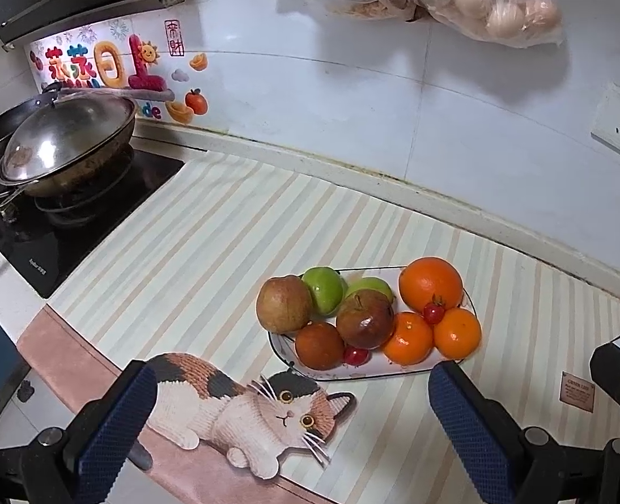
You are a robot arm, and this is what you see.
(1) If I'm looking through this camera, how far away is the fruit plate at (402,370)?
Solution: 39.2 centimeters
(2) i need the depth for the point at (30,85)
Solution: 83.9 centimeters
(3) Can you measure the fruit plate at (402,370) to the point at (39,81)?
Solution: 137.3 centimeters
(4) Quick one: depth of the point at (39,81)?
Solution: 83.8 centimeters
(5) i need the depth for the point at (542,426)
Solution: 34.7 centimeters
